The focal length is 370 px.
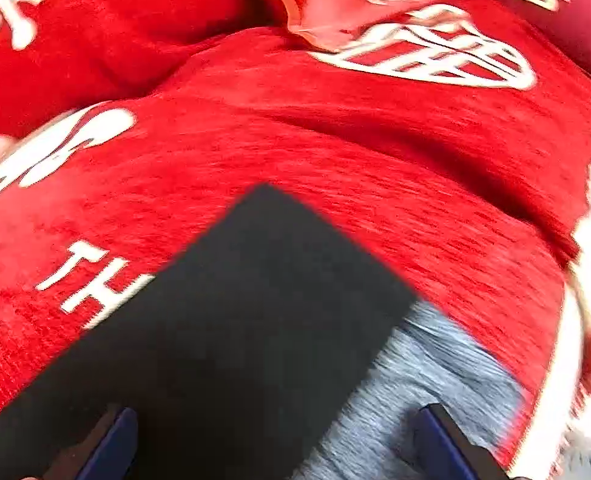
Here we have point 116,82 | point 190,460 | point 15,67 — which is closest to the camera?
point 190,460

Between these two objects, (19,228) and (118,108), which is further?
(118,108)

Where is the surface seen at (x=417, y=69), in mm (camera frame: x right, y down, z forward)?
(137, -196, 376)

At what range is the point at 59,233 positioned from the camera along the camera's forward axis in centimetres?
21.4

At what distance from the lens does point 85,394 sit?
0.414 ft

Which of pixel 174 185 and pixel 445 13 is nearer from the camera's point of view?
pixel 174 185

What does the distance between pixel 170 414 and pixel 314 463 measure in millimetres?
57

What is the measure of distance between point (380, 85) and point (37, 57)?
1.171 feet

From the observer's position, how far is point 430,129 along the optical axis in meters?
0.291

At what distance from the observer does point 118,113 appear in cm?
33.2

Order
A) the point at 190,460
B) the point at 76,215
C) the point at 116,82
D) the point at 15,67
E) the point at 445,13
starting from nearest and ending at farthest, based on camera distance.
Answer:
the point at 190,460 → the point at 76,215 → the point at 15,67 → the point at 116,82 → the point at 445,13

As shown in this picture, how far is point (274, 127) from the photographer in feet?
0.947

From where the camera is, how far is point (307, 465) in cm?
11.5

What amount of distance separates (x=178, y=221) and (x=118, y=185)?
73mm

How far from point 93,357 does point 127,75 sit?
377 mm

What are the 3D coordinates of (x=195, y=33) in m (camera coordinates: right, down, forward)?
(-0.129, -0.289, 0.444)

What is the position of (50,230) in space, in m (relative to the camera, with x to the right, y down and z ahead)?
(-0.166, -0.013, 0.218)

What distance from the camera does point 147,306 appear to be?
0.157 meters

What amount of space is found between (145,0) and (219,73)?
0.466 feet

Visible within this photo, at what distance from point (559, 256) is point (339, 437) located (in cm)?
22.7

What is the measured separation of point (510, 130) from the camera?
0.992ft

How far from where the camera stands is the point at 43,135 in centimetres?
33.0

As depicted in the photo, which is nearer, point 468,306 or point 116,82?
point 468,306
